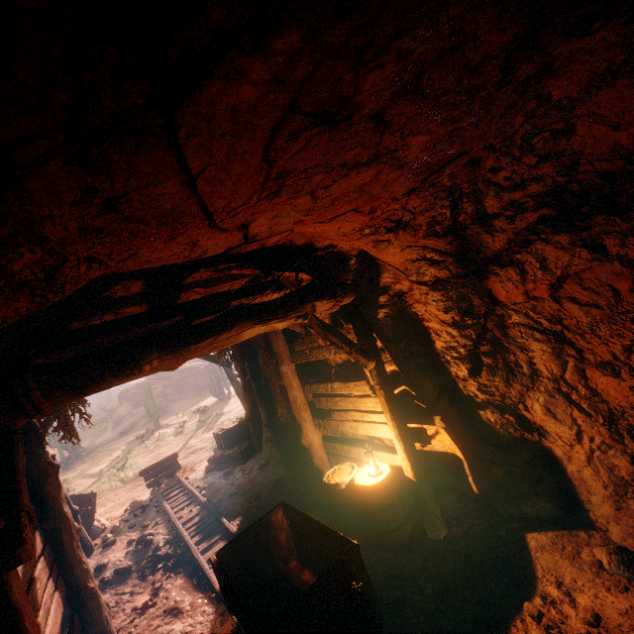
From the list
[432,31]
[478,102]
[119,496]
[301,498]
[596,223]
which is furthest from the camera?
[119,496]

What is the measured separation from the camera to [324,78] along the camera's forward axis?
1.23 metres

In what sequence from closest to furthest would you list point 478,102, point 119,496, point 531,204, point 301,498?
point 478,102 → point 531,204 → point 301,498 → point 119,496

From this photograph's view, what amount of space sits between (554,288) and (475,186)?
49.8 inches

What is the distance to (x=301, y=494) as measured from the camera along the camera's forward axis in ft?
22.3

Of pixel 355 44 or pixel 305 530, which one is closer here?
pixel 355 44

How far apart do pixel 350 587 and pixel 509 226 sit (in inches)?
144

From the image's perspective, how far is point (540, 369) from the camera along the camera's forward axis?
3.51 meters

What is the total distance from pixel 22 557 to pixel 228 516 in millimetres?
5397

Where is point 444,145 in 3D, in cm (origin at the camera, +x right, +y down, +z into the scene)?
(93, -126, 232)

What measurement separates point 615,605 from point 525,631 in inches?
36.0

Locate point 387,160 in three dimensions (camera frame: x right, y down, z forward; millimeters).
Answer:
(498, -1097, 2229)

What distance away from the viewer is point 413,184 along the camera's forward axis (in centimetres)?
276

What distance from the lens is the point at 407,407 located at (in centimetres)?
470

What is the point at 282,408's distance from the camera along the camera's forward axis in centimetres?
689

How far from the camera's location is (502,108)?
2.16 metres

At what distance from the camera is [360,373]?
18.5 feet

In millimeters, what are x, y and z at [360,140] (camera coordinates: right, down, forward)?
(257, -1054, 1889)

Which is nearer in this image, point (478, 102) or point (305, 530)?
point (478, 102)

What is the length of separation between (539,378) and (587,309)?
38.6 inches

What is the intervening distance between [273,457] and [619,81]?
368 inches

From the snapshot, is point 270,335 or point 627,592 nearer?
point 627,592

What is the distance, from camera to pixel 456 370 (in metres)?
4.09
